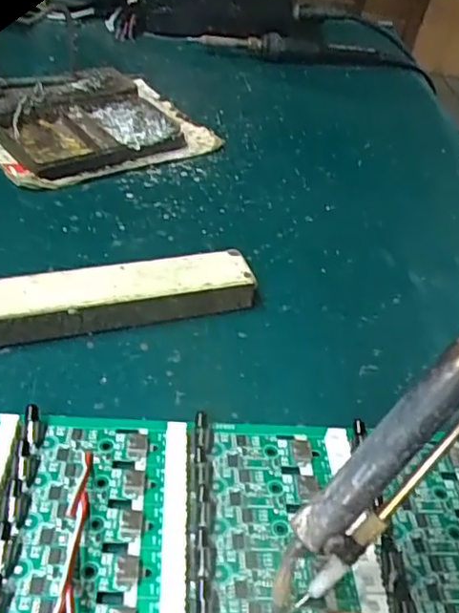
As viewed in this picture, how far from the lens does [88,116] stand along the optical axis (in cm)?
40.9

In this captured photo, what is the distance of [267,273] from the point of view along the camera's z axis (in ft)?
1.056

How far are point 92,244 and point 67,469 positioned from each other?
5.63 inches

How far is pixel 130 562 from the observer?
0.620 ft

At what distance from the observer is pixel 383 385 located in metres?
0.270

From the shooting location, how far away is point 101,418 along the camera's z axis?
23.5 centimetres

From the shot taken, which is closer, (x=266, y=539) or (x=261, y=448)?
(x=266, y=539)

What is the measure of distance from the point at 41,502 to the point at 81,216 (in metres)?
0.185

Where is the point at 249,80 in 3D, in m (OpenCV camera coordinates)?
(0.018, -0.201, 0.527)

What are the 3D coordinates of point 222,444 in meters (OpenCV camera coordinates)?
(-0.003, 0.054, 0.231)

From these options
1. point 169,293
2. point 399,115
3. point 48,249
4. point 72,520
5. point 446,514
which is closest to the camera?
point 72,520

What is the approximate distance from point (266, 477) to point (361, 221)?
202mm

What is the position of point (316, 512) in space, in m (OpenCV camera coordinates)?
(0.024, 0.058, 0.167)

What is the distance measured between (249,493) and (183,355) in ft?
0.244

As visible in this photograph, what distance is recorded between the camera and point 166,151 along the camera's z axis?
0.398 metres

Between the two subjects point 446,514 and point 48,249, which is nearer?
point 446,514

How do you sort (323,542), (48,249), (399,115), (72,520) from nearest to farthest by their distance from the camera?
(323,542) < (72,520) < (48,249) < (399,115)

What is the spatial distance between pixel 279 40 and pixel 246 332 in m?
0.380

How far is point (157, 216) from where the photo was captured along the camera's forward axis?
352 millimetres

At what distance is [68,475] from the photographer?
0.212 meters

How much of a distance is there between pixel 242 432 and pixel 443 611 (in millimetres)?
91

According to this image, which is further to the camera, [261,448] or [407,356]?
[407,356]

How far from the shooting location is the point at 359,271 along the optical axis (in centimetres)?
33.2
